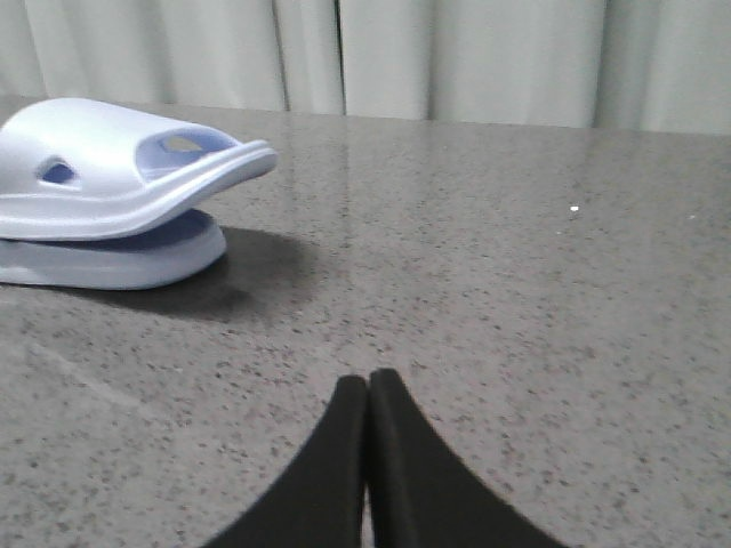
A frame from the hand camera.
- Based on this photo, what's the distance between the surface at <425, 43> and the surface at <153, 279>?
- Around 15.9 inches, point to point.
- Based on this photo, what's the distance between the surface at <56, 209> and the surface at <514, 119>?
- Around 17.7 inches, point to point.
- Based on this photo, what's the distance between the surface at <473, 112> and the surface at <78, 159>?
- Around 17.0 inches, point to point.
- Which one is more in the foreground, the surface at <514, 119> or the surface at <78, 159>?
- That's the surface at <78, 159>.
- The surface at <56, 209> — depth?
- Roughly 10.6 inches.
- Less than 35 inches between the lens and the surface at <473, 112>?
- yes
